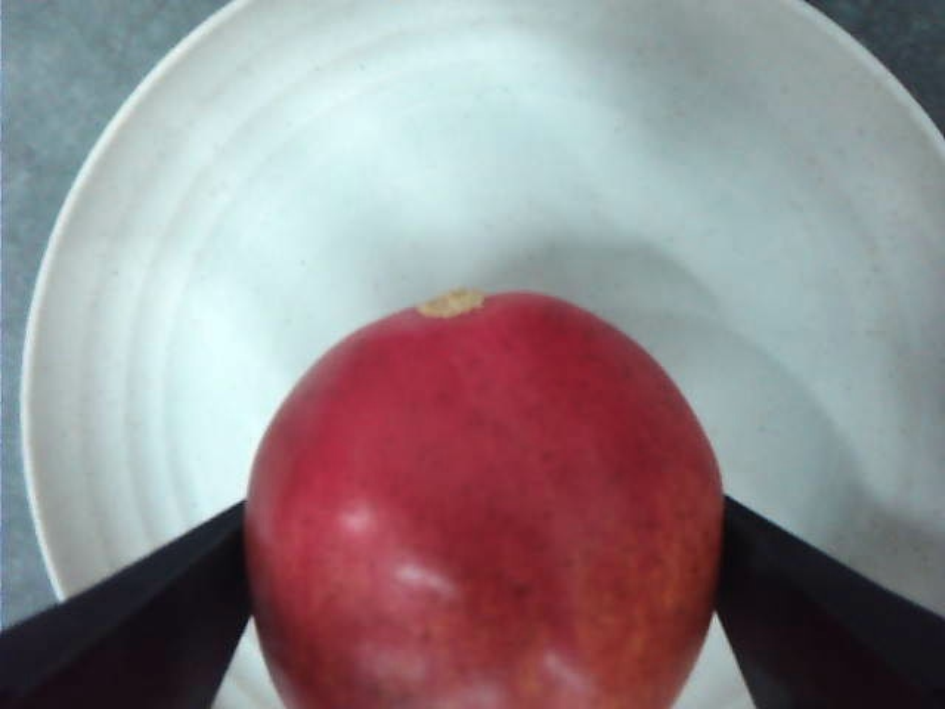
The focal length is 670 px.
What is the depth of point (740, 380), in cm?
14.6
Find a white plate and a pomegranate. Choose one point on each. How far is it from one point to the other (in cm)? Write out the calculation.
White plate: at (296, 192), depth: about 15.9 cm
Pomegranate: at (488, 502), depth: about 8.1 cm
Offset in the image plane: about 7.2 cm
Depth offset = 15.9 - 8.1 = 7.8 cm
Distance = sqrt(offset in the image plane^2 + depth offset^2) = sqrt(7.2^2 + 7.8^2) = 10.6 cm
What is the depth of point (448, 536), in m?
0.080
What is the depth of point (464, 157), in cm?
15.3
